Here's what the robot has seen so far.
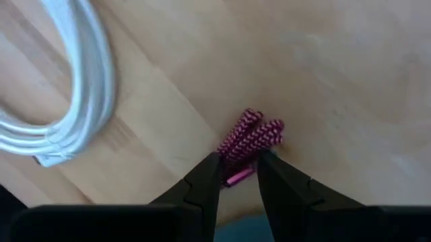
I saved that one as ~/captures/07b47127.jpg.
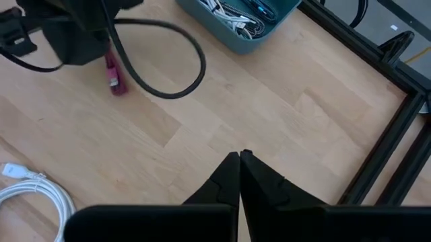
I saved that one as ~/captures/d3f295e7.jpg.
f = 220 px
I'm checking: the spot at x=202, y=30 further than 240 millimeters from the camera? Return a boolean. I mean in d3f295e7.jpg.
True

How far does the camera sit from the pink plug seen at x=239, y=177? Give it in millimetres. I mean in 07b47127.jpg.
About 118 millimeters

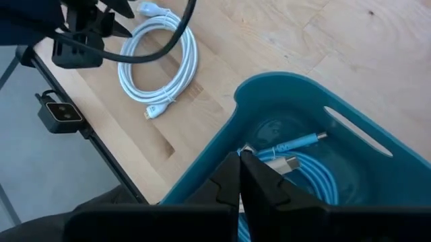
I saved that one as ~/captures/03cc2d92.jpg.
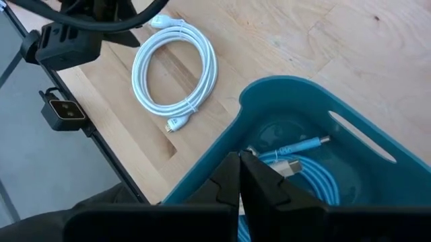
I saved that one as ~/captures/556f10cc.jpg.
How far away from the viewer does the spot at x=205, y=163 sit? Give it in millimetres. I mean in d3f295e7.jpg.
About 352 millimeters

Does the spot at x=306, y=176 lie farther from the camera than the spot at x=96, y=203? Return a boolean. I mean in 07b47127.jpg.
False

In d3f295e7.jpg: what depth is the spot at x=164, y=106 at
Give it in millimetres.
About 358 millimeters

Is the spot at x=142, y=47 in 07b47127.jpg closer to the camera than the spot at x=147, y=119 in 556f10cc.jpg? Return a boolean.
True

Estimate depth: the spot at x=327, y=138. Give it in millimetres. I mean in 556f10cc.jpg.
About 242 millimeters

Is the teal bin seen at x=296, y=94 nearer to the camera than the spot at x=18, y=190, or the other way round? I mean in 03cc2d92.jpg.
The teal bin seen at x=296, y=94

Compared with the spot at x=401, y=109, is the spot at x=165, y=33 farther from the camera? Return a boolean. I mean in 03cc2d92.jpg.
True

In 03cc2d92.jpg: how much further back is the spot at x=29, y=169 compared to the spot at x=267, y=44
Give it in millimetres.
About 1244 millimeters

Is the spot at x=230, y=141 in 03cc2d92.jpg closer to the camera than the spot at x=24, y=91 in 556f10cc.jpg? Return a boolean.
True

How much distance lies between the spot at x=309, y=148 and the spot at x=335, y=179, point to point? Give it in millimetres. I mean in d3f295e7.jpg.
About 68 millimeters

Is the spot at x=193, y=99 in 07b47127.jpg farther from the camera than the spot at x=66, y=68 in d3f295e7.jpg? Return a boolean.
False

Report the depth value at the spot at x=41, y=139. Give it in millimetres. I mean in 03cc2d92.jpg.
About 1497 millimeters

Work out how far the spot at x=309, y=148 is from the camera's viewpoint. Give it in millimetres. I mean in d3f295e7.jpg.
About 368 millimeters

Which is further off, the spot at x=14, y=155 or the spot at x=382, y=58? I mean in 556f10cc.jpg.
The spot at x=14, y=155

